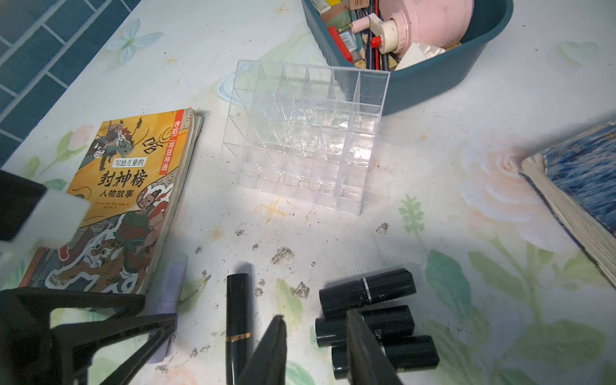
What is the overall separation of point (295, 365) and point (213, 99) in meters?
0.32

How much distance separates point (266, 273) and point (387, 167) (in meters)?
0.16

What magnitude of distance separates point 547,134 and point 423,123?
0.371 feet

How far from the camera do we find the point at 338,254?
0.21 m

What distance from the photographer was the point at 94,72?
0.38 meters

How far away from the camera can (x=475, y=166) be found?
0.704ft

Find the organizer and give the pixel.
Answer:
(299, 140)

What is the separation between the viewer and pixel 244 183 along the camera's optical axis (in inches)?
9.89

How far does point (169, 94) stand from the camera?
0.33 m

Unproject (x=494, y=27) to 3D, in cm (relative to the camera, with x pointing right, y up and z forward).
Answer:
(17.3, 15.2, 20.4)

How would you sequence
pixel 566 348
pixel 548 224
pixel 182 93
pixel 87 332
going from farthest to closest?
pixel 182 93 → pixel 548 224 → pixel 566 348 → pixel 87 332

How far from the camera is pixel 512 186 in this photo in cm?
20.3

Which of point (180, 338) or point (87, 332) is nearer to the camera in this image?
point (87, 332)

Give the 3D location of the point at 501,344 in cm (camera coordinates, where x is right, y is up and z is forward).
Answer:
(14.6, -10.3, 16.5)

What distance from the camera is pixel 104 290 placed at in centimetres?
22.0

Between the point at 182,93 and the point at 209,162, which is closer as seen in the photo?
the point at 209,162

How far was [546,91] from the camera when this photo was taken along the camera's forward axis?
230 mm

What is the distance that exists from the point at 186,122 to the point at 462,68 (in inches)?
12.31
